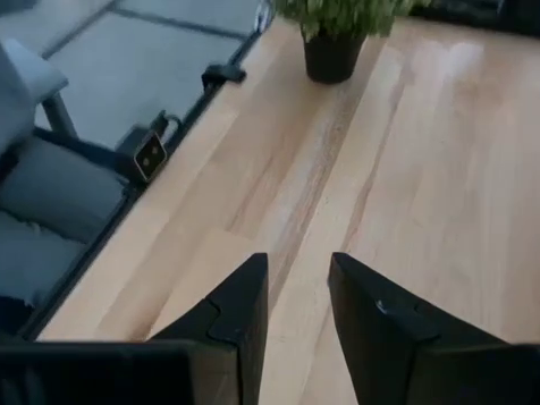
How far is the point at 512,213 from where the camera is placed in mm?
382

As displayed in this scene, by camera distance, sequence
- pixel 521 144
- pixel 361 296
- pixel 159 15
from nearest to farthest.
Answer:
pixel 361 296 → pixel 521 144 → pixel 159 15

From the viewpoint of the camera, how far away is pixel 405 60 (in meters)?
0.54

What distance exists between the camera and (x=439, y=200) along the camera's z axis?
1.292ft

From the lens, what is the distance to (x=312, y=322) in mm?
322

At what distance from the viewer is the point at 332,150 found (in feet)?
1.44

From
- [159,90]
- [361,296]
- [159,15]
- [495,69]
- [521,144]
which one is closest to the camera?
[361,296]

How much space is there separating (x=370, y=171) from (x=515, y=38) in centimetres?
36.1

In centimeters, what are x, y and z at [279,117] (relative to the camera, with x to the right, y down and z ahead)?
(1.2, -11.0, 47.5)

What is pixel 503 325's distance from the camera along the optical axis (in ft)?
1.04

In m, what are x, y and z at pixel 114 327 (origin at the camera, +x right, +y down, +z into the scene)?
(-0.140, 0.112, 0.324)

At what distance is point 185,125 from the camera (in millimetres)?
471

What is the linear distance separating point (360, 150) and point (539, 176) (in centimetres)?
19.6

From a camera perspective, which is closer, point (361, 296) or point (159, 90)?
point (361, 296)

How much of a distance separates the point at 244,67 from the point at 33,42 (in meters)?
2.39

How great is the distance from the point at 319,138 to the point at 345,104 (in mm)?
72

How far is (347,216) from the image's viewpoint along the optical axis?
0.39 m

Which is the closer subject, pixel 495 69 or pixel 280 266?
pixel 280 266

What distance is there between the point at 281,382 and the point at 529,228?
28.8cm

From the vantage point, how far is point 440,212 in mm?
385

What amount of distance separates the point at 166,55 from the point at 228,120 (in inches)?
75.27

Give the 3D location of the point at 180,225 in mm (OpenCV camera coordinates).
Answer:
(-94, 24, 384)

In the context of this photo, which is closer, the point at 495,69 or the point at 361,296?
the point at 361,296
